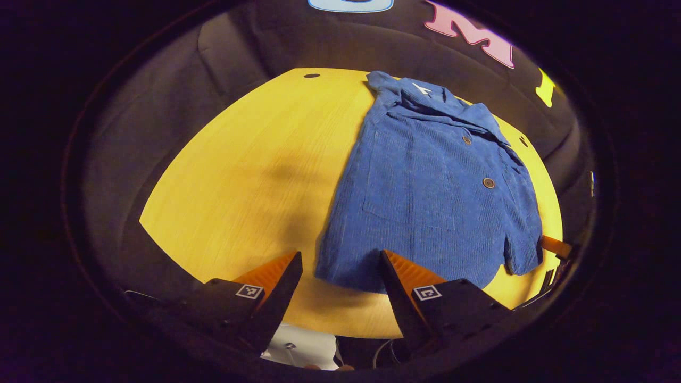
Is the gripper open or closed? The gripper is open, with a gap between its two fingers.
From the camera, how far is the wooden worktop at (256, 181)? 198mm
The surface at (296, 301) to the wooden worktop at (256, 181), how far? 166mm
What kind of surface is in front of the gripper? A yellowish wooden tabletop
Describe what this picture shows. A fisheye view shows a gripper with two orange and black fingers reaching toward a blue buttoned garment laid on a yellowish wooden table, with dark fabric and colourful letters behind it.
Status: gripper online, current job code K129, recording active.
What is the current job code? K129
